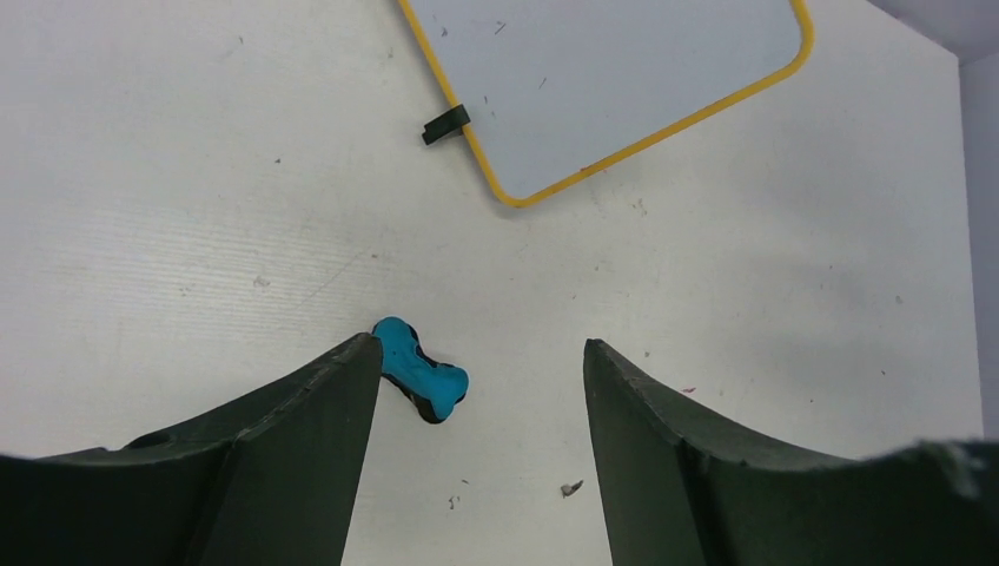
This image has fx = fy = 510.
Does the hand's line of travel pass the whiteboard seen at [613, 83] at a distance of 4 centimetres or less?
no
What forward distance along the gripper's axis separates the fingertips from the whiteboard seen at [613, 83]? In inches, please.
8.7 inches
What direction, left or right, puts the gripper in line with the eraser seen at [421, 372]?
left
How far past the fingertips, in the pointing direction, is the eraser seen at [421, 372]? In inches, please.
3.2 inches
